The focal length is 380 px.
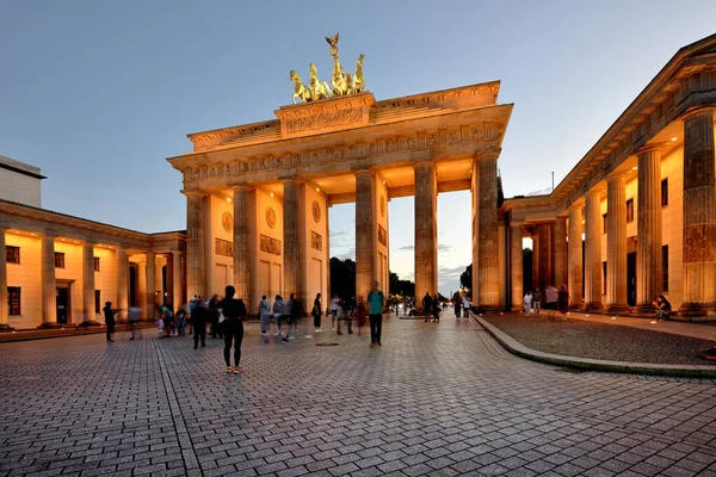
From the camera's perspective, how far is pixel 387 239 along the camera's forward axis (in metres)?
38.1

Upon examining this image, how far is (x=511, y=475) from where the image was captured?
10.3 ft

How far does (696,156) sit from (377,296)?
13194 mm

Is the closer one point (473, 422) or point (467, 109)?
point (473, 422)

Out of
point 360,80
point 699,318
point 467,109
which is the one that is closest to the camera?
point 699,318

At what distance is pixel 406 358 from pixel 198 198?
29.6 m

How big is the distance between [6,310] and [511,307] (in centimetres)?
3542

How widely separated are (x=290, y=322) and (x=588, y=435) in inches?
454

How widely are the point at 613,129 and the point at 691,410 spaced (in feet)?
60.7

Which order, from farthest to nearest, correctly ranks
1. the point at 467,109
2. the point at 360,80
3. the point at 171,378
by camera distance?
the point at 360,80, the point at 467,109, the point at 171,378

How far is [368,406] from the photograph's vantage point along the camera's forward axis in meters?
5.14

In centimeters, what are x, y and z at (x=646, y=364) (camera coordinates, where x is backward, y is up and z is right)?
(-664, -221, 506)

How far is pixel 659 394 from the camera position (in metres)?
5.29

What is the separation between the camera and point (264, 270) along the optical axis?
3419 centimetres

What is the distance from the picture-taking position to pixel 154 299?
1576 inches

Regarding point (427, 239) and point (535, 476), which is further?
point (427, 239)

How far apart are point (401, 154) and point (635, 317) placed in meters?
17.4

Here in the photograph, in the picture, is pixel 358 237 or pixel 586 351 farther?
pixel 358 237

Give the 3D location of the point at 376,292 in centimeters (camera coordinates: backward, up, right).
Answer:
(-1175, -169, 57)

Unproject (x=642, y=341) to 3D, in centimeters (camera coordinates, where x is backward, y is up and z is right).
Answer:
(-966, -264, 727)

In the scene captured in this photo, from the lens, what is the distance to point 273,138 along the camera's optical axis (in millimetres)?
31875

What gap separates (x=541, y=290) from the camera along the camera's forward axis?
33.5 metres

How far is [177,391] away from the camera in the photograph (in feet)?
20.8
